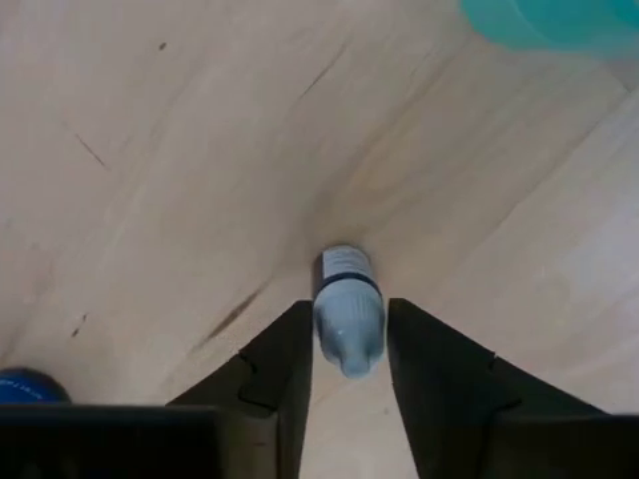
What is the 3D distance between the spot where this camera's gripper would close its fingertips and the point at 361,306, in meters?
0.014

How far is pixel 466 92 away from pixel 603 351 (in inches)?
3.80

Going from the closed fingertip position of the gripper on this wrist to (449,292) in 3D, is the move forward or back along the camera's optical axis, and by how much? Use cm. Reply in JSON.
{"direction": "forward", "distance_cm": 2.5}

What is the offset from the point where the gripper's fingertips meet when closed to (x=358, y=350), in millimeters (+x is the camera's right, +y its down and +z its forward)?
(4, 4, -17)

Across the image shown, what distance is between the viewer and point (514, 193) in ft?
0.413

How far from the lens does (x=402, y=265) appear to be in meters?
0.132

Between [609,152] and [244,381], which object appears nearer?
[244,381]

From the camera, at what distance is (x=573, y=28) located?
0.367 feet

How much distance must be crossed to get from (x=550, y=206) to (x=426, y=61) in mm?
55

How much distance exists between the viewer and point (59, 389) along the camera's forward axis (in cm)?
14.0

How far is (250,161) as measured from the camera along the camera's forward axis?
120mm

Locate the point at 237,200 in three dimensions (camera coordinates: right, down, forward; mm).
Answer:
(-24, -11, 123)

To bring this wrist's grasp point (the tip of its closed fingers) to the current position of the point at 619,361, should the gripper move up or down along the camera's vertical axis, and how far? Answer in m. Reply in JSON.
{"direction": "down", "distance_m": 0.020}

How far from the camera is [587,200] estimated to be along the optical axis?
0.127 m

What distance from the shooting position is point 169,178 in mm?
121

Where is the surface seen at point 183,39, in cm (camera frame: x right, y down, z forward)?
(-3.5, -5.2, 11.0)

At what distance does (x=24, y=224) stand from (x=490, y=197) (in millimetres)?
137

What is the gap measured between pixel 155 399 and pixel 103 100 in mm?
98

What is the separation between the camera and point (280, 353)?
0.246 ft

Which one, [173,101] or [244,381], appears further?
[173,101]

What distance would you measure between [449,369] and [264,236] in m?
0.072

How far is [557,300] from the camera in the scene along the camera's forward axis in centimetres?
13.7

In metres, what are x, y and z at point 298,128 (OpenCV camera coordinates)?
(-0.006, -0.030, 0.118)

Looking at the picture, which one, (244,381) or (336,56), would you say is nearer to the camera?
(244,381)

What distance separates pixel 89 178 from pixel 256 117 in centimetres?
5.1
